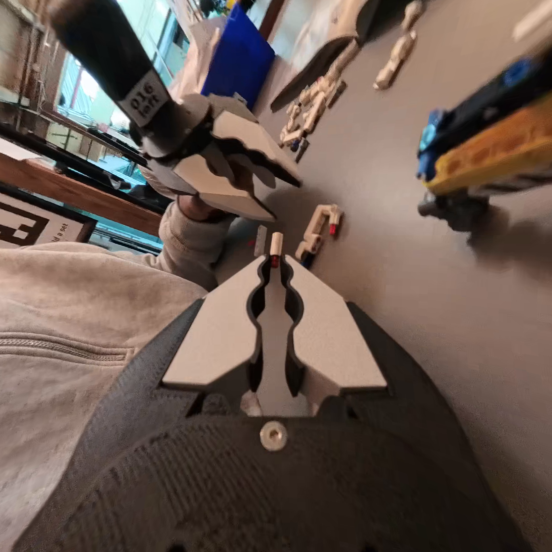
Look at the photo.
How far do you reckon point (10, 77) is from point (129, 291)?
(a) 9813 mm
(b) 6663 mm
b
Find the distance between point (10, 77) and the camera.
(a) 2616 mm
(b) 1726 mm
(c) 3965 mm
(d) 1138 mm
c
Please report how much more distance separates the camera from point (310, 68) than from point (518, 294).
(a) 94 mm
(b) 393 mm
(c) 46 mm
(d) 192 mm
d
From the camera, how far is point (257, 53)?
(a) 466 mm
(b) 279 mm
a
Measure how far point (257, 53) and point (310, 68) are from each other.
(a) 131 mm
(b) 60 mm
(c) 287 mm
c
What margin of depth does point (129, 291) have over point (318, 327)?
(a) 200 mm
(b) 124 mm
a
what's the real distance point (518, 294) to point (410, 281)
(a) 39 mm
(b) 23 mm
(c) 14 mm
a
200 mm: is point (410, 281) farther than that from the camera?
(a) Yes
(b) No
b
